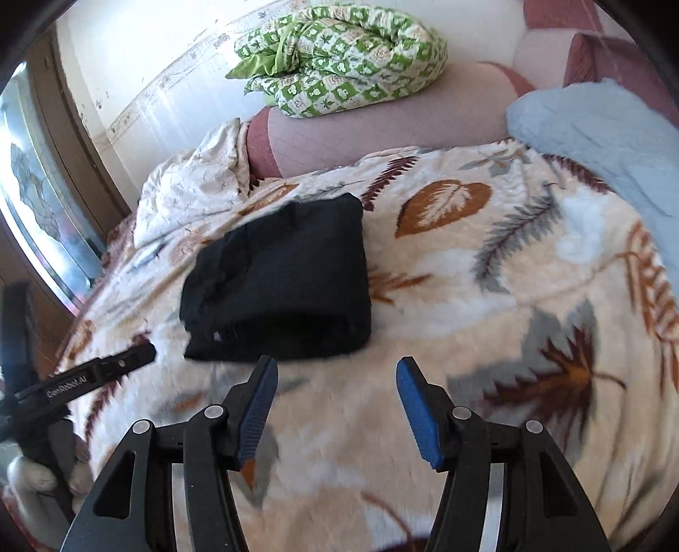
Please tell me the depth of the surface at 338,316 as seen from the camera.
6.6 in
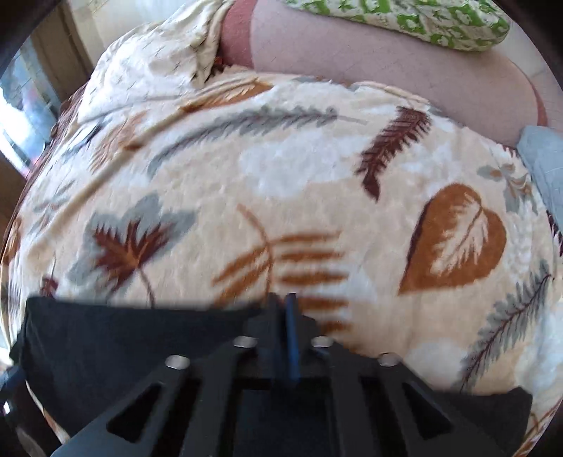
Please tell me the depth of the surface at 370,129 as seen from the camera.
8.2 in
